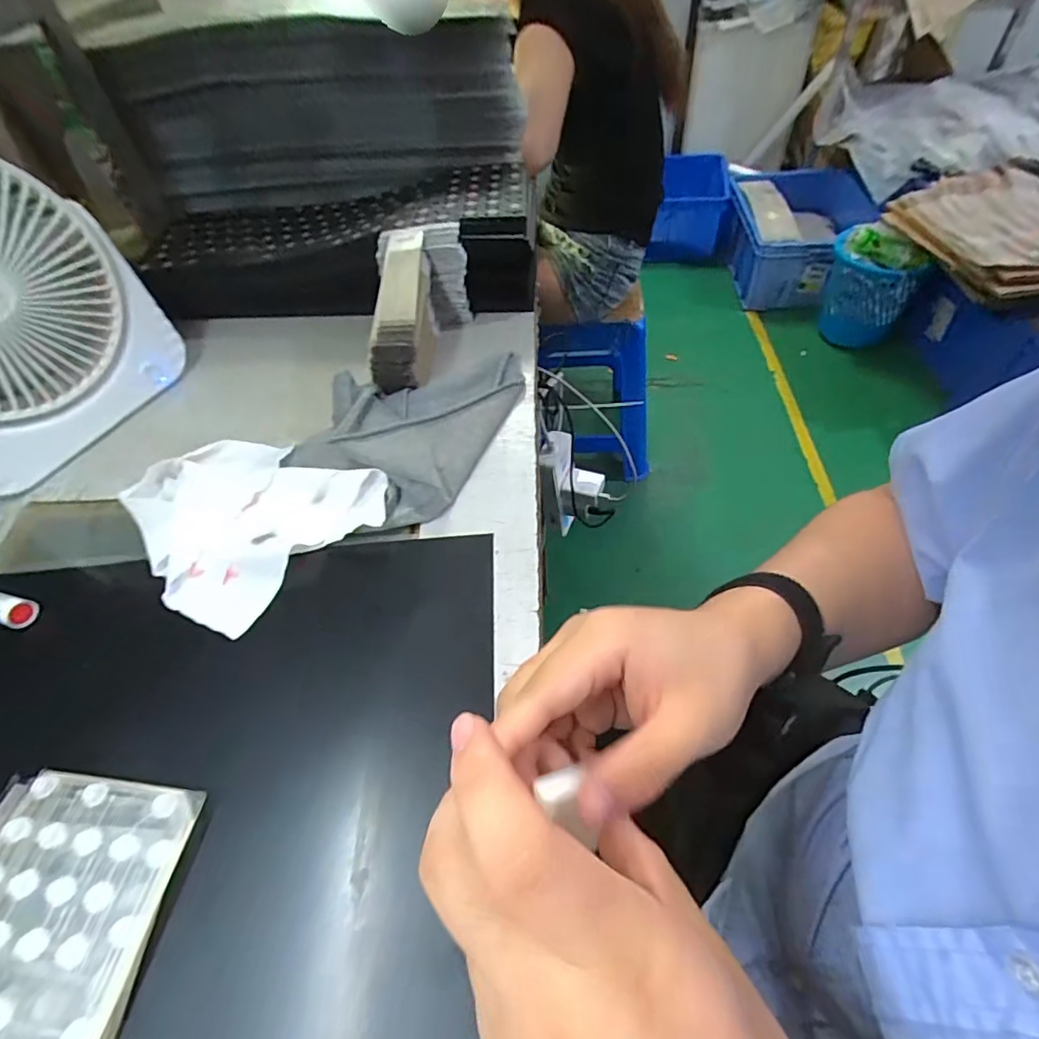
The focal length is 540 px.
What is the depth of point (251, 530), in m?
0.36
